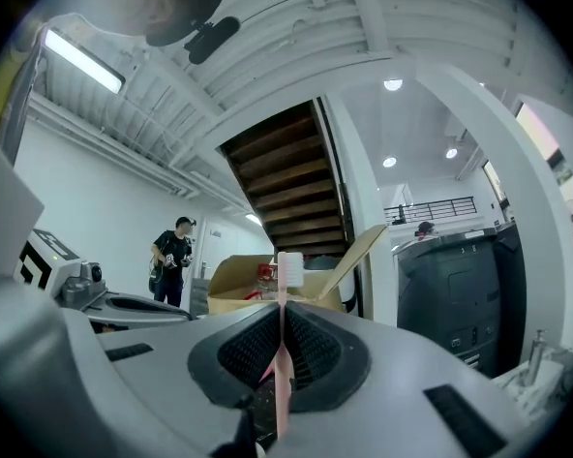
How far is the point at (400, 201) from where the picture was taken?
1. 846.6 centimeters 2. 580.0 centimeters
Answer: 2. 580.0 centimeters
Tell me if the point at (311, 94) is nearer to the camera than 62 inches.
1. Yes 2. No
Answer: 1. Yes
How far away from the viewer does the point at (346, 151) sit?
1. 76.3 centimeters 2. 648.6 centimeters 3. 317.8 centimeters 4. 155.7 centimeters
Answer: 1. 76.3 centimeters
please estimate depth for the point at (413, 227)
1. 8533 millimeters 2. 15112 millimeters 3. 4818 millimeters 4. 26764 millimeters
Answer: 3. 4818 millimeters
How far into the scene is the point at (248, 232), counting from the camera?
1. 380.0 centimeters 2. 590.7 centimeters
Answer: 1. 380.0 centimeters
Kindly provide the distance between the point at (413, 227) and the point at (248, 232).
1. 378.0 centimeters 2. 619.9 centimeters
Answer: 2. 619.9 centimeters
